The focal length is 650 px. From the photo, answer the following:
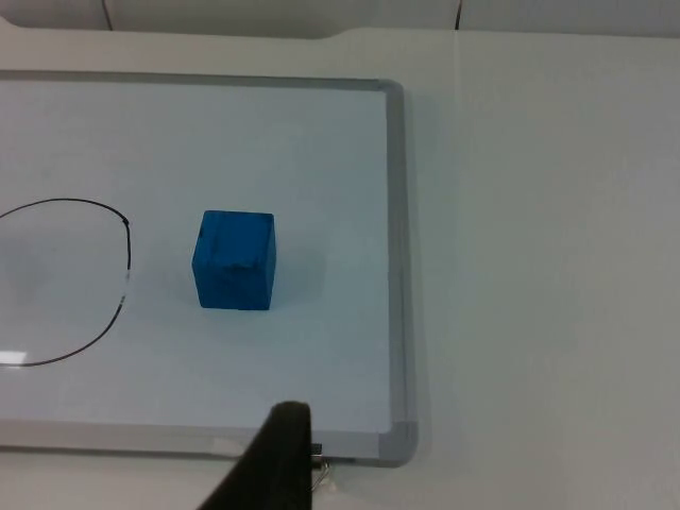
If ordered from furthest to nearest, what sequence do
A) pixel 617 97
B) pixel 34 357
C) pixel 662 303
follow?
pixel 617 97, pixel 662 303, pixel 34 357

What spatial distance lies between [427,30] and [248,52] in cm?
19.6

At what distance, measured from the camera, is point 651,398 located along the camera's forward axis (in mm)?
425

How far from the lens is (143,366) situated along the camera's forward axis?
436 mm

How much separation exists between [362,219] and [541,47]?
32.3cm

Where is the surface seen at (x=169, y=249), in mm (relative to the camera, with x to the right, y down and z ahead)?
(-131, -19, 501)

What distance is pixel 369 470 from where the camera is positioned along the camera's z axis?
39.4cm

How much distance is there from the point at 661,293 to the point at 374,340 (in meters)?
0.217

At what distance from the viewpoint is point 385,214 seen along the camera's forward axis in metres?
0.525

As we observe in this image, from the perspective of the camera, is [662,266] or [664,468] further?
[662,266]

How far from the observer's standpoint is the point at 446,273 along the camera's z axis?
1.615 ft

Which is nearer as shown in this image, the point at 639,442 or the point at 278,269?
the point at 639,442

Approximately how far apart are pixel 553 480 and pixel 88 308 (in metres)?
0.331

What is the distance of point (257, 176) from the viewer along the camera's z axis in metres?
0.553

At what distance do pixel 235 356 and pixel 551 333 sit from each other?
0.222 metres

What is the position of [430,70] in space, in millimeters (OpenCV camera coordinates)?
(94, -207, 663)

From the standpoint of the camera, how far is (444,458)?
0.399 metres

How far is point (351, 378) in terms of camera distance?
429 millimetres

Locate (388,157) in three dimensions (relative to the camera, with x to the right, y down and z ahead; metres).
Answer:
(0.043, -0.102, 0.569)

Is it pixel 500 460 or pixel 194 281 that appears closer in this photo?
pixel 500 460

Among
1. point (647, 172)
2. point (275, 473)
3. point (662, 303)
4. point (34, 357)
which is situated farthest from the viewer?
point (647, 172)

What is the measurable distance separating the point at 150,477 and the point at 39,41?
0.521 metres

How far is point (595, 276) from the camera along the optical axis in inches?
19.33
